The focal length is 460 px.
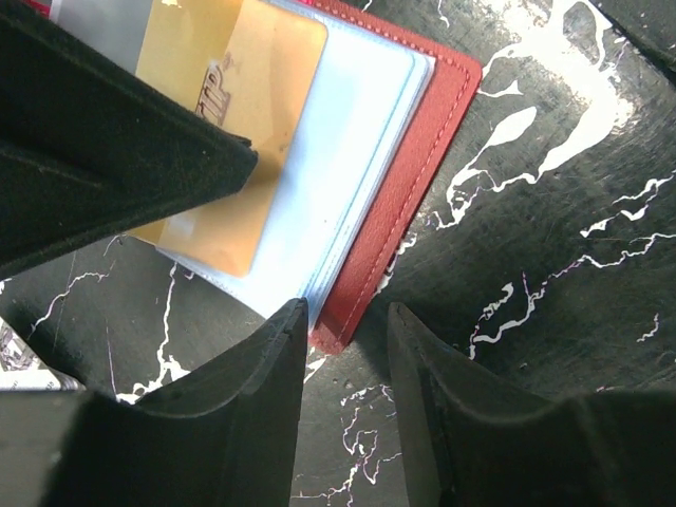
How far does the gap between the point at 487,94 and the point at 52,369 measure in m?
0.214

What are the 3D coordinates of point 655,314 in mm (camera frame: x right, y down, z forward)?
(89, 17, 124)

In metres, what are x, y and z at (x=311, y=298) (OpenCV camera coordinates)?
(-0.009, 0.015, 0.154)

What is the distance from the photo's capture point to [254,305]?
0.164 m

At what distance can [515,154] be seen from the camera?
0.131 metres

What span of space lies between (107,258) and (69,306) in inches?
1.38

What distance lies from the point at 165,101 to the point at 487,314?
0.107 metres

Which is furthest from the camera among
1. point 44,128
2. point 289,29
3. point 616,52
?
point 289,29

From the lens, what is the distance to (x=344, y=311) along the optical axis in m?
0.155

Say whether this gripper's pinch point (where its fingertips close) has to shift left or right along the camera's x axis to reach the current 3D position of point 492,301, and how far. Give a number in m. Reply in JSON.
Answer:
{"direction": "right", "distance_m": 0.045}

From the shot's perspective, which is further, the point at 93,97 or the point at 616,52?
the point at 616,52

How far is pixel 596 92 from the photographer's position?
0.121m

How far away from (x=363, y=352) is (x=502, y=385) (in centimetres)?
8.2

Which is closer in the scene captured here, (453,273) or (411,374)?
(411,374)

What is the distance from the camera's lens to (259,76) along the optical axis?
144mm

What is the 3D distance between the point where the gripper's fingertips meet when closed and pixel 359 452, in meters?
0.056

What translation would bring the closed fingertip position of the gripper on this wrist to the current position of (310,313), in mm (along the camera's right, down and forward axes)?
(-12, 1, 7)

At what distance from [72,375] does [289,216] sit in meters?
0.144

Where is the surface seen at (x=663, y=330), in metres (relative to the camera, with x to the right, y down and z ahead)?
(0.091, 0.021, 0.124)

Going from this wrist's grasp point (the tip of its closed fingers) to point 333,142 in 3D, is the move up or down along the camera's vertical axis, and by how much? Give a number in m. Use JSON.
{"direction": "up", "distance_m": 0.053}

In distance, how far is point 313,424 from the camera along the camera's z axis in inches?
6.72

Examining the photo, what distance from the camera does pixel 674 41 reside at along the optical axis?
12.6 centimetres

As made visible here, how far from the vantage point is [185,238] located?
0.536ft

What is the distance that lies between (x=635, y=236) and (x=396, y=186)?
0.069 metres

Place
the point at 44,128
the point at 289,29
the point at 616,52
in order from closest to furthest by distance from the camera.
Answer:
the point at 44,128
the point at 616,52
the point at 289,29

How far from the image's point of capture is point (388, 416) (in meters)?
0.159

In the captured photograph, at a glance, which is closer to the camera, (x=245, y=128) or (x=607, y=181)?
(x=607, y=181)
